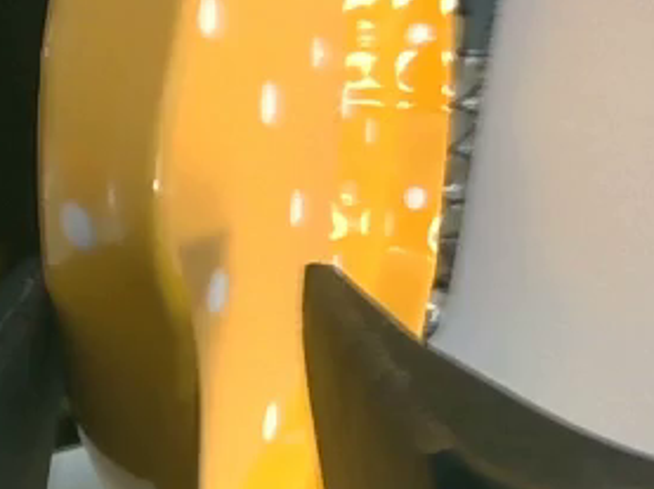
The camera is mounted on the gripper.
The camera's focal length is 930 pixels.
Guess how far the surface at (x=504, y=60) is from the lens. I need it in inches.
11.6 in.
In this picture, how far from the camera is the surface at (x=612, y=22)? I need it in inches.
10.7 in.
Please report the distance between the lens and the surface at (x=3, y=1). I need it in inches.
7.5 in.
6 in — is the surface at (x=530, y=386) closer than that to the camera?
No.
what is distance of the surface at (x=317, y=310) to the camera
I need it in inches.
5.4 in.
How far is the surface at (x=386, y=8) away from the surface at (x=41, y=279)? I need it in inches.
4.9 in.
